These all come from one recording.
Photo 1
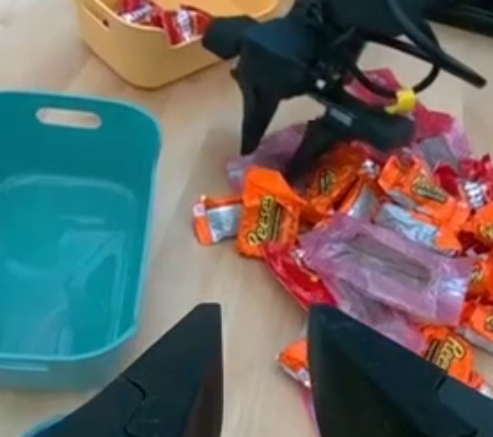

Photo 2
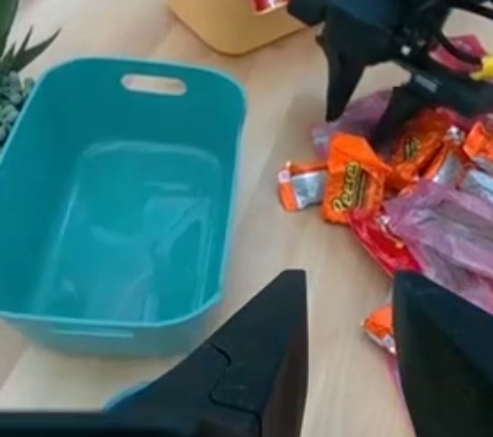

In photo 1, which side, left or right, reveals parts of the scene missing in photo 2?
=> right
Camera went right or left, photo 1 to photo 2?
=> left
